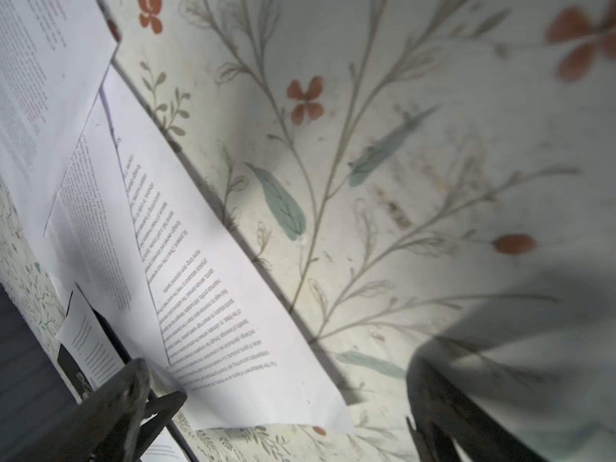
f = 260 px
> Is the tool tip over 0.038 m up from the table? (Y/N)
N
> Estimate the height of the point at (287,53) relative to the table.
0.000 m
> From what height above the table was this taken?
0.082 m
